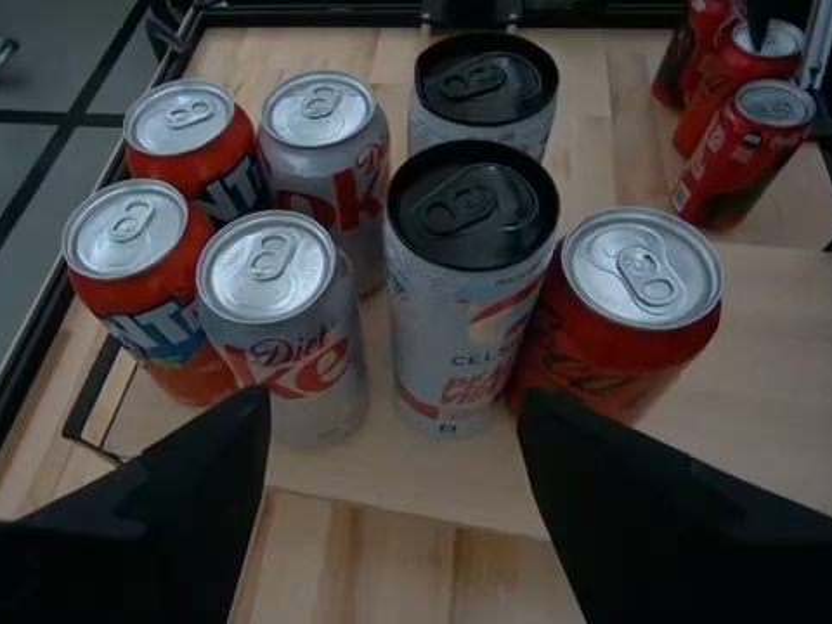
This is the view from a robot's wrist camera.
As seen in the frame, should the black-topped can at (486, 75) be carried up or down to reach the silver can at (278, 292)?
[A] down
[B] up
A
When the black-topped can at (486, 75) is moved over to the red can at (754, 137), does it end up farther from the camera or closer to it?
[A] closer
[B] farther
B
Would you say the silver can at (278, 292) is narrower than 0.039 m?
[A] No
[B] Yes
A
